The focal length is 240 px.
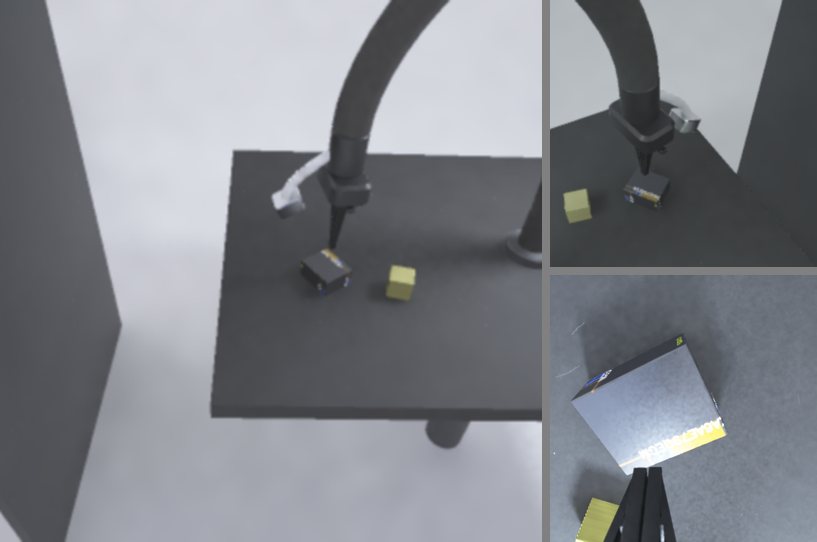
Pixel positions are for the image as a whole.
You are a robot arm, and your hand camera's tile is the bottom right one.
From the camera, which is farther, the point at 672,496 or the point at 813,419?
the point at 672,496

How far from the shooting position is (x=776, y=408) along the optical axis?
16.0cm

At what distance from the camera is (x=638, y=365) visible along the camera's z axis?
115mm

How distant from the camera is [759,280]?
0.126 metres

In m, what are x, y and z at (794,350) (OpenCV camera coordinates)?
(0.065, -0.033, 0.143)

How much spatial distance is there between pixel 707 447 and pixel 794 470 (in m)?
0.070

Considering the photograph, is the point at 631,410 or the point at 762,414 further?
the point at 762,414

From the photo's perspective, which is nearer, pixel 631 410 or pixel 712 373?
pixel 631 410

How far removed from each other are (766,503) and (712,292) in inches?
6.48

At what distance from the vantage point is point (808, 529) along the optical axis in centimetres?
21.6

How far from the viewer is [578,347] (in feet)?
0.449

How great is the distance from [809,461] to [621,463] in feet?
0.446

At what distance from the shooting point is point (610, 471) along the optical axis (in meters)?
0.178

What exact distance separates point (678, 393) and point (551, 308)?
0.274 feet

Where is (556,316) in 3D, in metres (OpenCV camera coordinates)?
(-0.069, -0.050, 0.129)

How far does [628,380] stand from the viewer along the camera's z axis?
11.4 cm

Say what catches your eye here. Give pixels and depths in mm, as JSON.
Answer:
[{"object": "block", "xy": [596, 521], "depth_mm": 174}, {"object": "box", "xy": [651, 406], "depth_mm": 121}]

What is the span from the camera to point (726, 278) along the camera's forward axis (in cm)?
12.5
